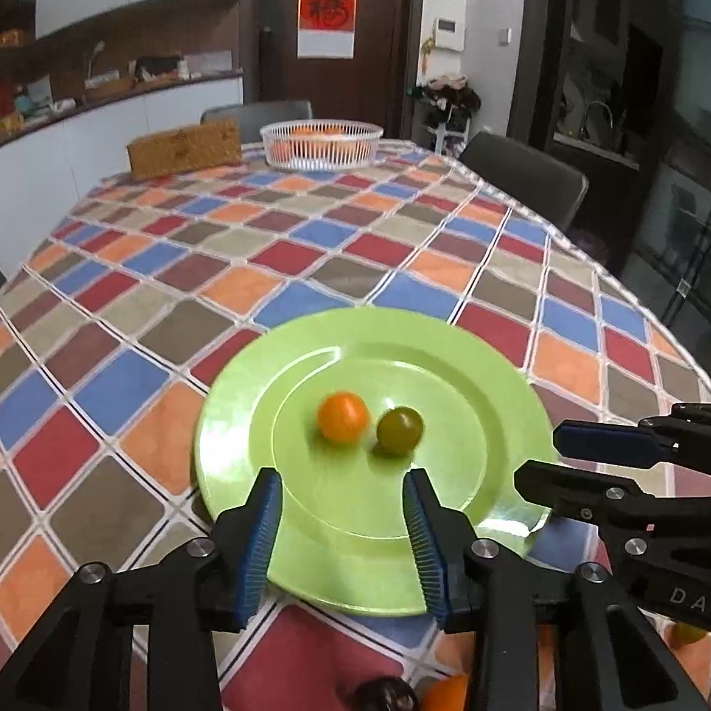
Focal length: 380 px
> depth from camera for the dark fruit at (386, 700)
Roughly 11.2 cm
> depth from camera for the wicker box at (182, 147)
Roughly 63.4 cm
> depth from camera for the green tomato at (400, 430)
Roughly 21.0 cm
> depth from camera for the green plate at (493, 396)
Roughly 24.3 cm
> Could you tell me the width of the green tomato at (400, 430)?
Roughly 2.7 cm
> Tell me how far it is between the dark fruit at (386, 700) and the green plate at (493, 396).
Roughly 19.8 cm
